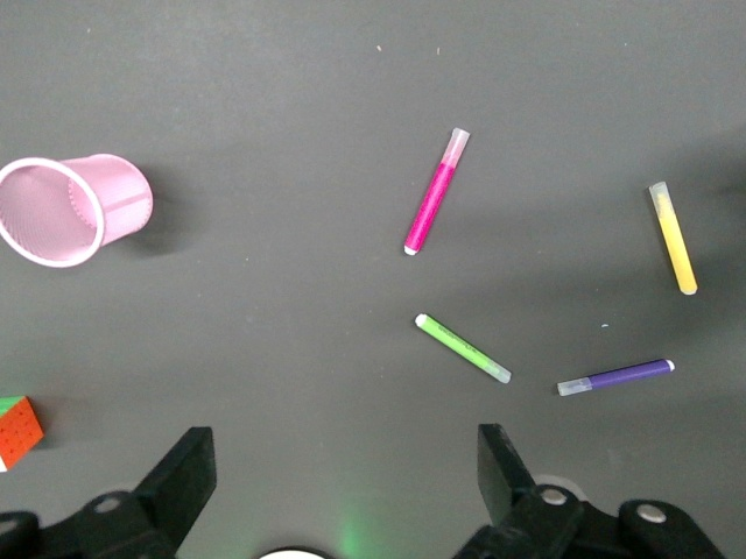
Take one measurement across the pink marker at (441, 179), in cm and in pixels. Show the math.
Real size: about 13.2 cm
Edges: (409, 254), (463, 130)
Size in the image = sqrt((463 - 409)^2 + (254 - 130)^2) = 135 px
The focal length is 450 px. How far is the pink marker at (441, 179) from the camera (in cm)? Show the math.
Depth = focal length * real size / size in the image = 450 * 13.2 / 135 = 44.0 cm
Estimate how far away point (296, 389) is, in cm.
54.0
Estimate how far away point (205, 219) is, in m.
0.469
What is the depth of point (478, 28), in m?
0.410
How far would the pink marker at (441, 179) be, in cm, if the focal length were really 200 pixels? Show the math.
Depth = focal length * real size / size in the image = 200 * 13.2 / 135 = 19.6 cm
